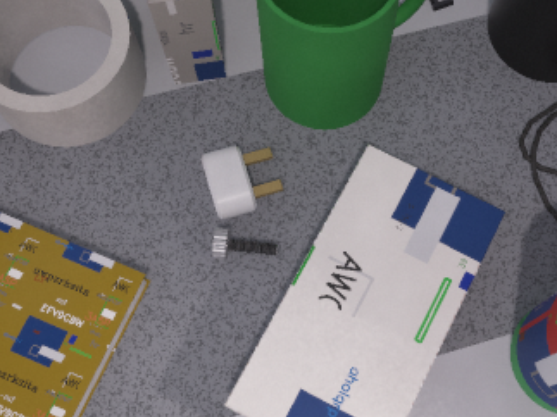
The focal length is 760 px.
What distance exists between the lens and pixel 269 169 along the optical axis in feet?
1.574

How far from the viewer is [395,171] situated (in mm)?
439

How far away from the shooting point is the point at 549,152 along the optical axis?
1.567ft

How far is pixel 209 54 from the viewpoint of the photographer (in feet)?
1.550

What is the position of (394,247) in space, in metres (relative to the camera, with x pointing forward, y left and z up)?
(0.424, -0.066, -0.022)

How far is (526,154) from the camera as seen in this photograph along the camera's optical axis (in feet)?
1.554

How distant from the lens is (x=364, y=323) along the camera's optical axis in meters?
0.411

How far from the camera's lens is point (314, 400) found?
0.398m

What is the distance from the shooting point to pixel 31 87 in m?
0.505

